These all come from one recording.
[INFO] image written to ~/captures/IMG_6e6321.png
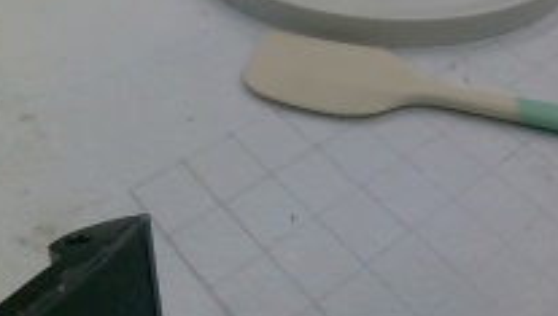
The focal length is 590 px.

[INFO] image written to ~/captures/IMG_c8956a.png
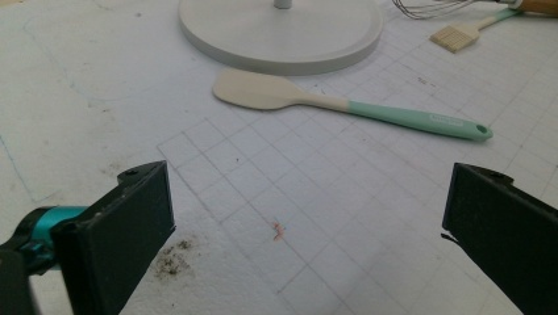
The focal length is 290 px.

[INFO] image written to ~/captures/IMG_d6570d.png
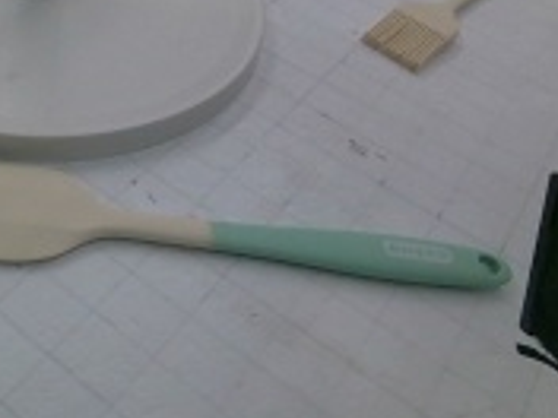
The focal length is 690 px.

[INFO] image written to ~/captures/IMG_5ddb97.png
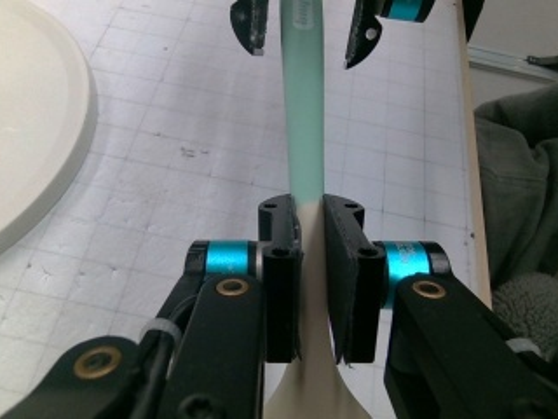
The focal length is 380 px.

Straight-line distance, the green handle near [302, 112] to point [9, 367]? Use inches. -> roughly 6.3 inches
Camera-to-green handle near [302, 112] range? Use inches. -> 3.9 inches or so.
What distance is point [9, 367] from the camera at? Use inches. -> Approximately 6.1 inches.
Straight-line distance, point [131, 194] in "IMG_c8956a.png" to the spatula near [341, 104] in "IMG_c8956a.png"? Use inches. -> Straight line: 6.7 inches.
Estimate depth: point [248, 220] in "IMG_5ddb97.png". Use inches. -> Estimated at 7.7 inches.
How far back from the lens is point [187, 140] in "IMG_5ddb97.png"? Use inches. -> Depth: 8.4 inches.
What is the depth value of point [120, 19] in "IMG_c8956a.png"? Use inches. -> Somewhere near 11.1 inches.
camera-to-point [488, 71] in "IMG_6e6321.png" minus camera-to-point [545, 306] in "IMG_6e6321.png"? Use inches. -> Something like 2.8 inches.
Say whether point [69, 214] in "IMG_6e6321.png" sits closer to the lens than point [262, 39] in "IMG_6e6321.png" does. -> Yes
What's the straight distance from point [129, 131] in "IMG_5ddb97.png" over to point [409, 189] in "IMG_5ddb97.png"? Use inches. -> Just about 6.3 inches.
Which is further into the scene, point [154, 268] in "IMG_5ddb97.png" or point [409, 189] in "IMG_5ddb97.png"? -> Point [409, 189] in "IMG_5ddb97.png" sits farther back.
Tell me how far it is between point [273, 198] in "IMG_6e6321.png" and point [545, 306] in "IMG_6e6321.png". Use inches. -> About 3.6 inches apart.
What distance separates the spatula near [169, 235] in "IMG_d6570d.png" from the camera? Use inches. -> I'd estimate 9.0 inches.
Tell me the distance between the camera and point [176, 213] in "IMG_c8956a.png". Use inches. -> About 6.2 inches from the camera.
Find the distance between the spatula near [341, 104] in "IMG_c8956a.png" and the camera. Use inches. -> 8.4 inches from the camera.
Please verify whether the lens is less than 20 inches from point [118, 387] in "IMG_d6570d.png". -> Yes
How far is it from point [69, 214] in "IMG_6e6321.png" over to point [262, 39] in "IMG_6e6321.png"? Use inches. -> Roughly 4.1 inches.
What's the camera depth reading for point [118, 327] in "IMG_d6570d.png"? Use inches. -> Approximately 8.1 inches.
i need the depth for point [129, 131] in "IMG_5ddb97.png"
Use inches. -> 8.4 inches from the camera.
